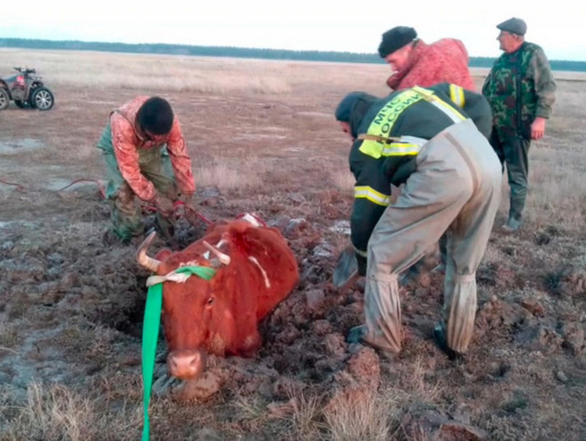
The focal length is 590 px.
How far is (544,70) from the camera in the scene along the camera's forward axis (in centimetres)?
737

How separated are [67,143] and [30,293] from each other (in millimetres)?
9947

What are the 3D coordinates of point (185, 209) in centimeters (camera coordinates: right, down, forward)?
(-138, -15, 756)

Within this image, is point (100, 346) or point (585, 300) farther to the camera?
point (585, 300)

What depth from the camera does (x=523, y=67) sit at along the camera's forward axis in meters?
7.45

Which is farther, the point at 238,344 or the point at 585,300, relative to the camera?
the point at 585,300

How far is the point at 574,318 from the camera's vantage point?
5633 millimetres

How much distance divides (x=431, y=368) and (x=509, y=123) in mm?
4103

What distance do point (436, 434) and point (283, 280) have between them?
105 inches

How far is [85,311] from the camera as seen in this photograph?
18.8 feet

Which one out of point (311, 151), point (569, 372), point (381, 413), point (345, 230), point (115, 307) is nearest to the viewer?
point (381, 413)

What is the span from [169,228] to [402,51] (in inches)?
156

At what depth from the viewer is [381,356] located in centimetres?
478

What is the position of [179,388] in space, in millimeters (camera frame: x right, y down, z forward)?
(-821, 1209, 4258)

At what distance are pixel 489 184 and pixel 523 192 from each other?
399cm

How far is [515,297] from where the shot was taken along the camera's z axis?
238 inches

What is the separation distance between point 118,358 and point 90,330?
2.12ft

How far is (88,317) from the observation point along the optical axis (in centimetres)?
571

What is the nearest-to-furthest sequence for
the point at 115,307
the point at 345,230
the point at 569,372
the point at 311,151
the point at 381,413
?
the point at 381,413 → the point at 569,372 → the point at 115,307 → the point at 345,230 → the point at 311,151

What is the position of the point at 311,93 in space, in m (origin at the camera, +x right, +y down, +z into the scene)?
(1.10, -7.38, 34.34)

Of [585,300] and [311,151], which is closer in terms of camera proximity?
[585,300]

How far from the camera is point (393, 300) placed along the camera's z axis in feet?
15.0

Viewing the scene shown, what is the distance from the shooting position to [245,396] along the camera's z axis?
4.25 meters
